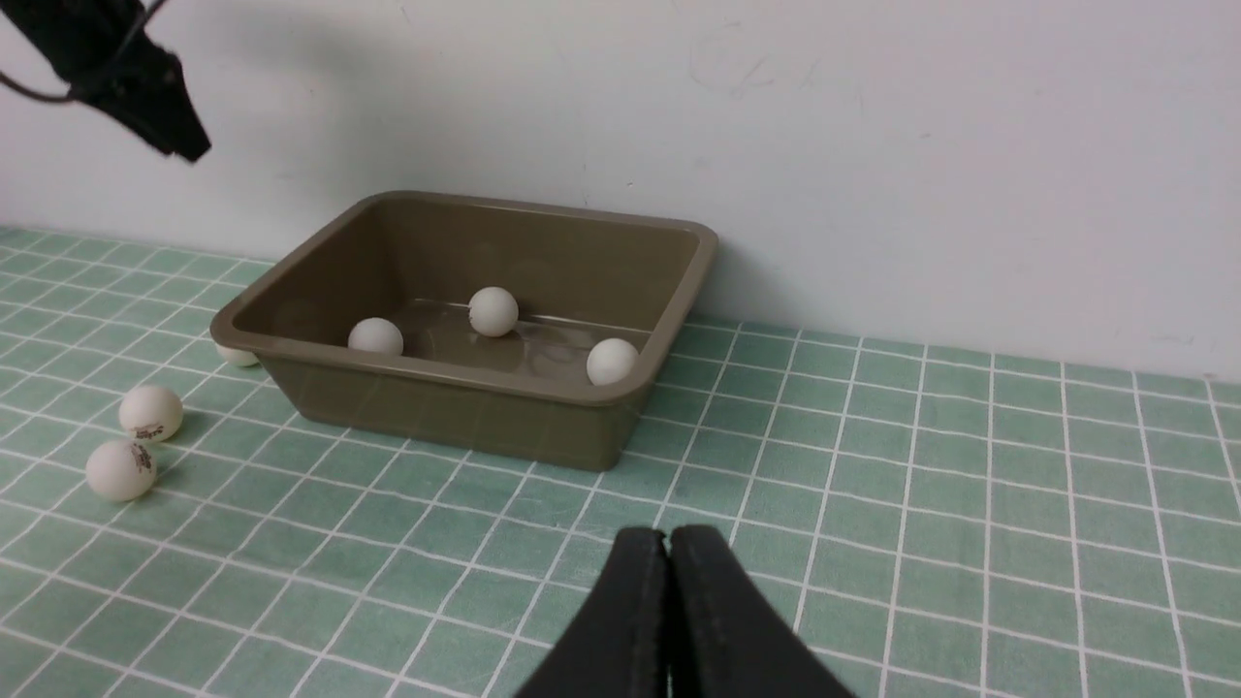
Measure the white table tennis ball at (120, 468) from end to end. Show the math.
Physical span ~ 4.0 cm
Edge pixels: (120, 440), (120, 501)
Span in pixels = 501 - 440 = 61 px
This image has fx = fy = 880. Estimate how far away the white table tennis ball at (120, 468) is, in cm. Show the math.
Distance from the camera = focal length * physical span / span in pixels = 880 * 4.0 / 61 = 57.7 cm
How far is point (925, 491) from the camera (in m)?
0.565
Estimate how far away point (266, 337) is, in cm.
58.2
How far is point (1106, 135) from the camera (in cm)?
57.0
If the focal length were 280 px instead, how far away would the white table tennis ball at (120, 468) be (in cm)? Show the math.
Distance from the camera = focal length * physical span / span in pixels = 280 * 4.0 / 61 = 18.4 cm
